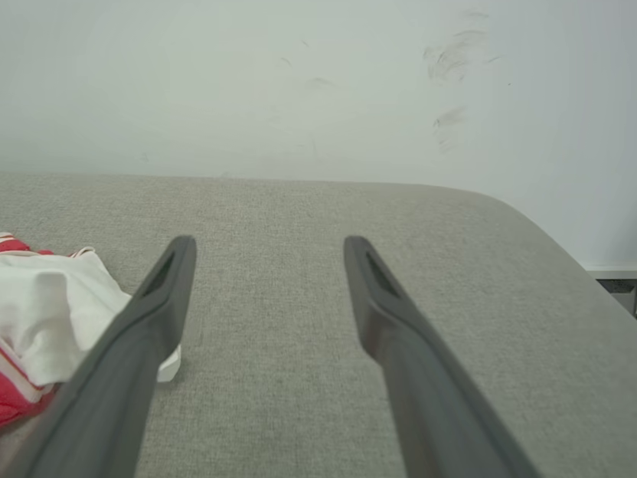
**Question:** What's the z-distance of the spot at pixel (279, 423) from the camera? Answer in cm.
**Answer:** 18.8 centimetres from the camera.

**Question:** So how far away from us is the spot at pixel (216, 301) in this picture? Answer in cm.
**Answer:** Approximately 24.2 centimetres.

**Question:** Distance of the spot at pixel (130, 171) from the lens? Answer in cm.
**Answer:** It's about 57.3 centimetres away.

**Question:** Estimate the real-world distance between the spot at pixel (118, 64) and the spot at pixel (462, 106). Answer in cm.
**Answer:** Straight line: 51.2 centimetres.

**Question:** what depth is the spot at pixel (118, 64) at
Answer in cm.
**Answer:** The camera is 48.2 centimetres from the spot at pixel (118, 64).

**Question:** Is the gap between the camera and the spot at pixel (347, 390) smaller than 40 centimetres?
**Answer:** yes

